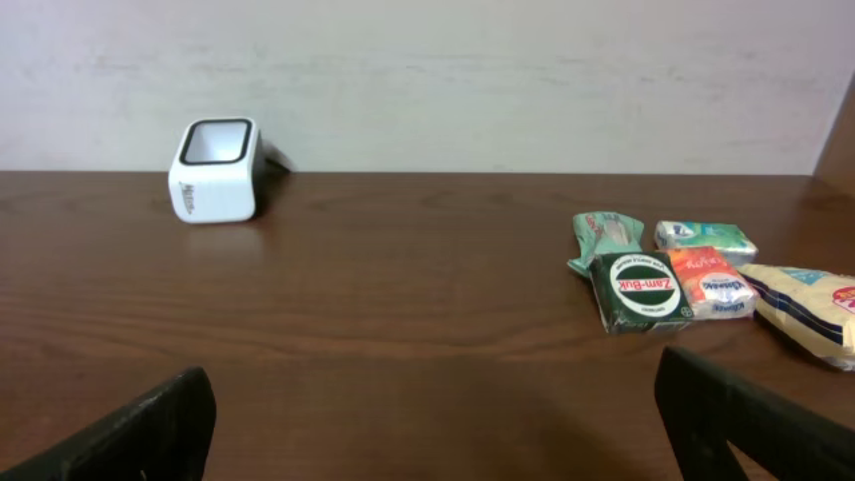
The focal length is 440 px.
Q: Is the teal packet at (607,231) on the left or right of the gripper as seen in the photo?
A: My answer: right.
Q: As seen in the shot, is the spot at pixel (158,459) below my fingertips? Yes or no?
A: Yes.
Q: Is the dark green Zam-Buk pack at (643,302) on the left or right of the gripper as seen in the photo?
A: My answer: right.
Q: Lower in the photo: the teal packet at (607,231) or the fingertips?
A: The fingertips are lower in the photo.
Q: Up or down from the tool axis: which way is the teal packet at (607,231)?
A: To aim directly at the teal packet at (607,231), the end effector must shift, in its own frame, down.
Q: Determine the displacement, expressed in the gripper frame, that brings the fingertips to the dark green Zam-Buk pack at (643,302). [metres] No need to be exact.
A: Move 0.17 m to the right, 0.11 m down and 0.21 m forward.
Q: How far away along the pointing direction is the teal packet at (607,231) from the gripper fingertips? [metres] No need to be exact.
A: Still 0.31 m.
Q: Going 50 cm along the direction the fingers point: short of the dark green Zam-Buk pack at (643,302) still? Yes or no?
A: No
